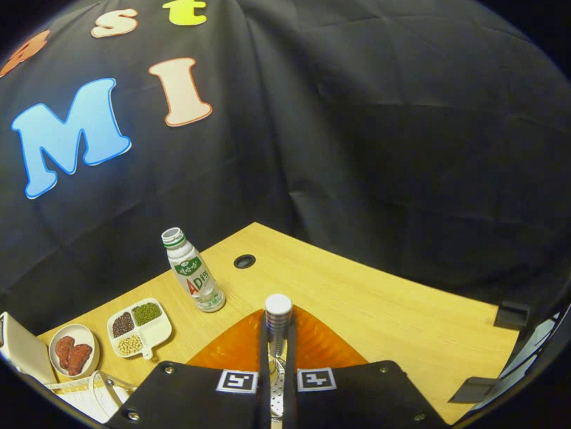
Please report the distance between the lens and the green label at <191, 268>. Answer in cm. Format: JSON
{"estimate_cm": 33.4}
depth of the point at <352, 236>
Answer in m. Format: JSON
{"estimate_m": 0.843}
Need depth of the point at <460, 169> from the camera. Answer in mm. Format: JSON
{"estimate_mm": 492}
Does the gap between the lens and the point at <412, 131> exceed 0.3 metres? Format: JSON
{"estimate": true}
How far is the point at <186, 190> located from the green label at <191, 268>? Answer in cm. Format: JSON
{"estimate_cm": 43.1}
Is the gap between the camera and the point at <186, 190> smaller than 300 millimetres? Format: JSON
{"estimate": false}
